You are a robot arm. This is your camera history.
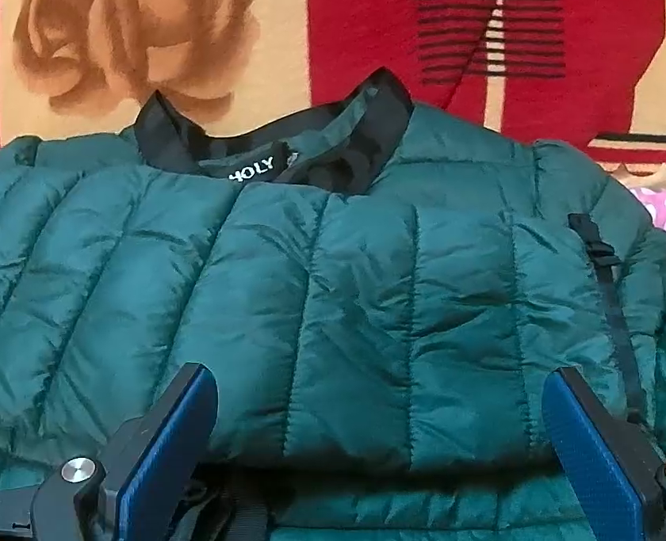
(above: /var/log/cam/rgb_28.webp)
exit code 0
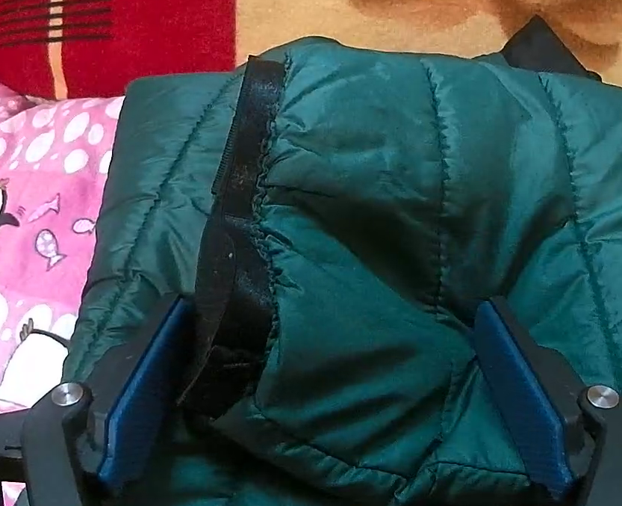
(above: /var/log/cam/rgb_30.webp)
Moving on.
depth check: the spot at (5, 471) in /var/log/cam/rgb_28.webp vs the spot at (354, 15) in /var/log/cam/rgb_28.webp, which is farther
spot at (354, 15) in /var/log/cam/rgb_28.webp

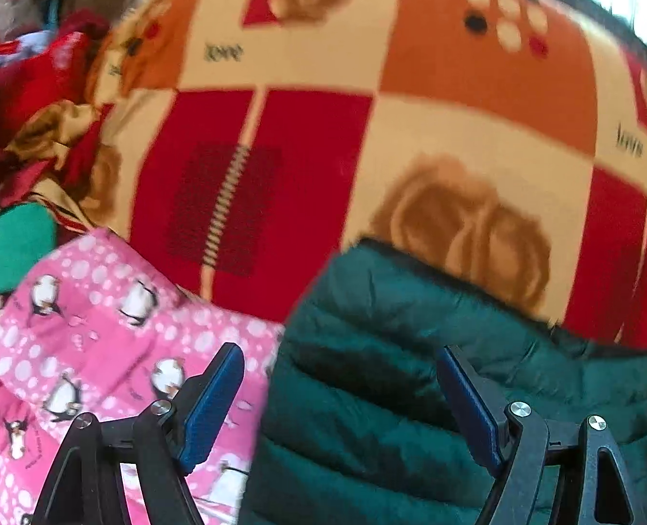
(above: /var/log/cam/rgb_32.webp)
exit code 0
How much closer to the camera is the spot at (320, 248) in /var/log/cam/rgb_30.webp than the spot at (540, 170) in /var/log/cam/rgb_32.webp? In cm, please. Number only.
13.1

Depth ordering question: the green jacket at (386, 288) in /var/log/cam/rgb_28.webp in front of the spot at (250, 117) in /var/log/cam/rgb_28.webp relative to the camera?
Yes.

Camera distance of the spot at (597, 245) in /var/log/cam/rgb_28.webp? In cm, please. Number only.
22.4

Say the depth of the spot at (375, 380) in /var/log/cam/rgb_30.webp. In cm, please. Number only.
9.2

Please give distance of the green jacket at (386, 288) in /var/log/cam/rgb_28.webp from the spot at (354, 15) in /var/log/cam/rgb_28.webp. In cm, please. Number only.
18.3

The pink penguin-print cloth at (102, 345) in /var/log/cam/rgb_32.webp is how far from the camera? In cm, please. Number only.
22.7

